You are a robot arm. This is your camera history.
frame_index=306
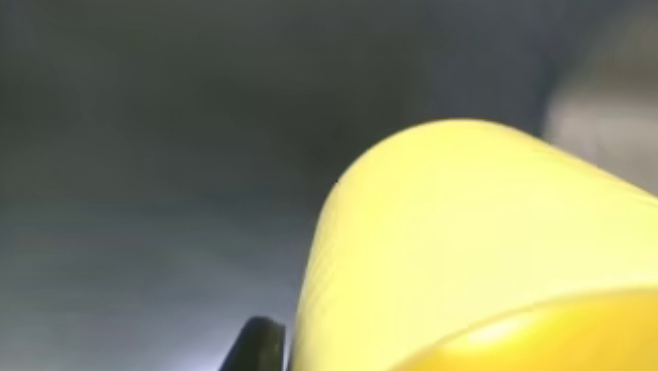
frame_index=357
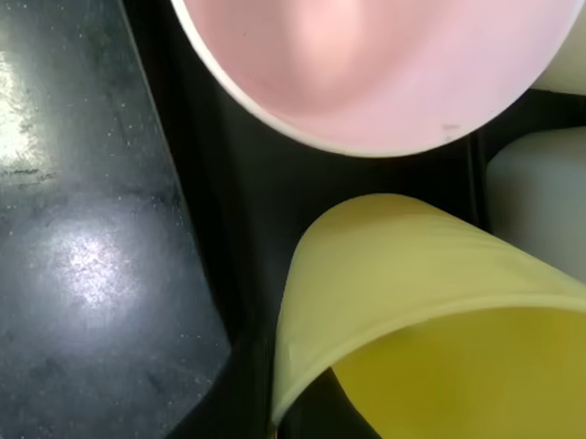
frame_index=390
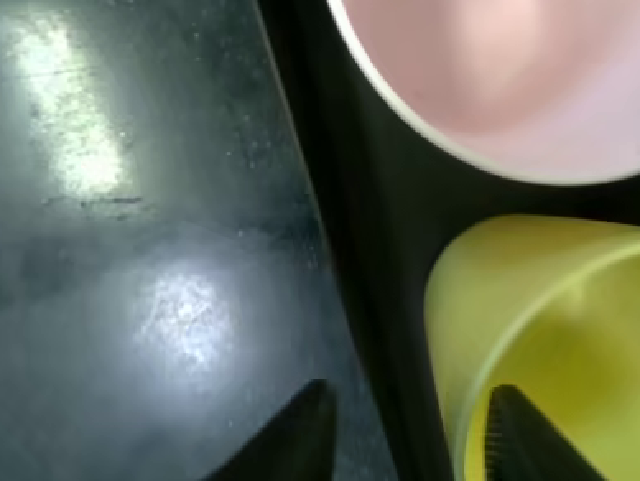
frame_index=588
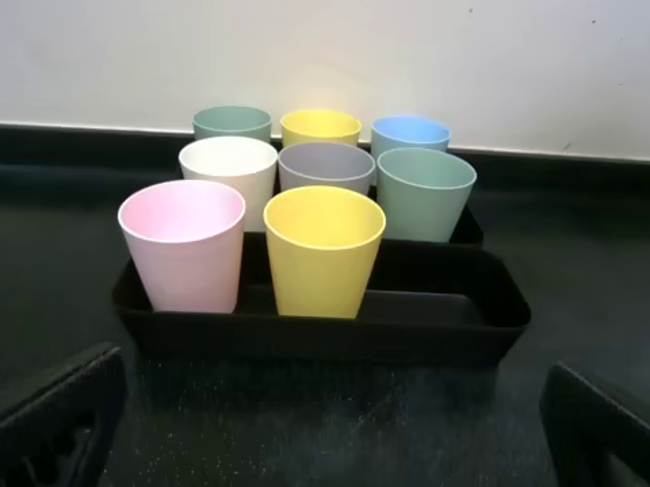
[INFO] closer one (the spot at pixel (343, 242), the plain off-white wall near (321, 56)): spot at pixel (343, 242)
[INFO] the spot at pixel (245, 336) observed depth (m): 0.27
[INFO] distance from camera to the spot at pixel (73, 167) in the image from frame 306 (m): 0.26
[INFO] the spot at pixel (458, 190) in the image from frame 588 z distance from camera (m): 0.34
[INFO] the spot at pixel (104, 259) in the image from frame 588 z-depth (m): 0.37
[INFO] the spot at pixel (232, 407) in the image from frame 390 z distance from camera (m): 0.18
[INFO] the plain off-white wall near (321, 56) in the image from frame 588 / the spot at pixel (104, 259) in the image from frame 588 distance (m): 0.30
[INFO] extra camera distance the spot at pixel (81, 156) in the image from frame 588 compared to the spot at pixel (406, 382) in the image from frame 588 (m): 0.22
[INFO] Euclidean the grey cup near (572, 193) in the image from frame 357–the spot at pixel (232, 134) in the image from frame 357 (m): 0.11
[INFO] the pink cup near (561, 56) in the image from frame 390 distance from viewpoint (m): 0.14
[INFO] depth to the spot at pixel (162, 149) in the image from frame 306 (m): 0.27
